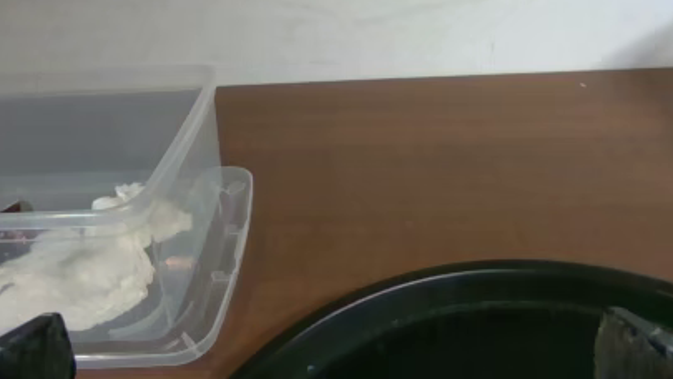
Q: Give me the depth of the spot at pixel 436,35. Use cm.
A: 59.1cm
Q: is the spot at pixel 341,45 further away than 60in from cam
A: no
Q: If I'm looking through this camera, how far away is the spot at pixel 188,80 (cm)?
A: 39.6cm
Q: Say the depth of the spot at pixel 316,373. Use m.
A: 0.290m
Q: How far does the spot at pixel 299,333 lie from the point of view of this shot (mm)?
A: 294mm
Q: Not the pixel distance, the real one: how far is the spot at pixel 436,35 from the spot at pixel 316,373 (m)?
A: 0.421m
